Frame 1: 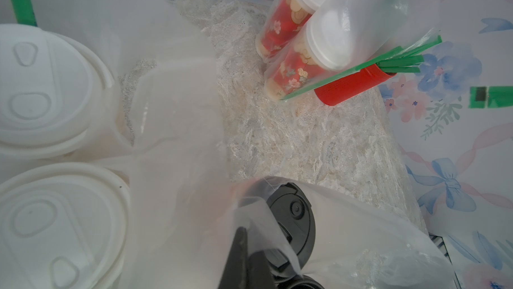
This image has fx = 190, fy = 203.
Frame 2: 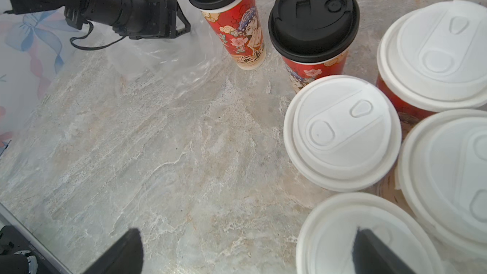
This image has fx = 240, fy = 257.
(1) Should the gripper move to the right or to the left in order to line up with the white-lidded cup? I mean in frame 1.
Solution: Left.
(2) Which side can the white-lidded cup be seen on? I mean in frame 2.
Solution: Right.
